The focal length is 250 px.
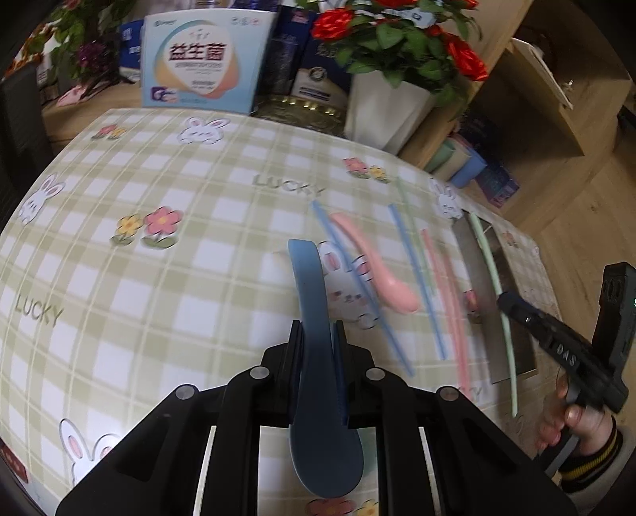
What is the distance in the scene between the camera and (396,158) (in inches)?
16.61

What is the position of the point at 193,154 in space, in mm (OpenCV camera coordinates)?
(-169, -151, 283)

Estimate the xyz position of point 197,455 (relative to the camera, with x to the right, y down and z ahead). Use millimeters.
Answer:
(-36, 58, 50)

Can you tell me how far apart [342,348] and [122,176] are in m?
0.329

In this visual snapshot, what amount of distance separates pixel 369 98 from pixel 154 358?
1.544ft

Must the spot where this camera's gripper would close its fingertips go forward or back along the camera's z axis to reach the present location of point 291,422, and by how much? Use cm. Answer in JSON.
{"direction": "back", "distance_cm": 6.4}

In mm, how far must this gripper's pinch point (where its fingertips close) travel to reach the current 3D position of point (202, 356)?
104

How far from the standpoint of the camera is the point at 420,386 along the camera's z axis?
0.209m

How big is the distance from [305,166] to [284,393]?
0.320 m

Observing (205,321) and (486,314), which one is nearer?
(205,321)

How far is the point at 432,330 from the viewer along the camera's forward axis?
0.821ft

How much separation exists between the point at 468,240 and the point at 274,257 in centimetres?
29.8

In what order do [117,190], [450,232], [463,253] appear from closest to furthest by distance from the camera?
[117,190], [463,253], [450,232]

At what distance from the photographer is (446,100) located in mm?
264

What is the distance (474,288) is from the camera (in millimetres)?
309

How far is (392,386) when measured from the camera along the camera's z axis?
0.071 m

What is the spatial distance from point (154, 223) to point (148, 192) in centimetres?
5.1

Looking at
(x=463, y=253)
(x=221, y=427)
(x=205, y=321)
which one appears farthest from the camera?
(x=463, y=253)

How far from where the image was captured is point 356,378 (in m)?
0.078

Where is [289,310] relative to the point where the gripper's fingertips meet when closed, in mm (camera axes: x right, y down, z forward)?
(-23, 7, 84)

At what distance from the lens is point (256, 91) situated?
0.397 m

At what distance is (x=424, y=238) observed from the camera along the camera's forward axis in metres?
0.333

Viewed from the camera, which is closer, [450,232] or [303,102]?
[450,232]

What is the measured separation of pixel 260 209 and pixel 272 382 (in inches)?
8.68

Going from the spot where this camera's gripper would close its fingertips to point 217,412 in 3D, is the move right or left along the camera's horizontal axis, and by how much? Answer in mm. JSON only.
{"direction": "left", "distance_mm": 32}

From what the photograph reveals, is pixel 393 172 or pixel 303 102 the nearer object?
pixel 393 172

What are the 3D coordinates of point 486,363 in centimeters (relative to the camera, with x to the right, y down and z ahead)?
(23.0, 13.4, 25.0)
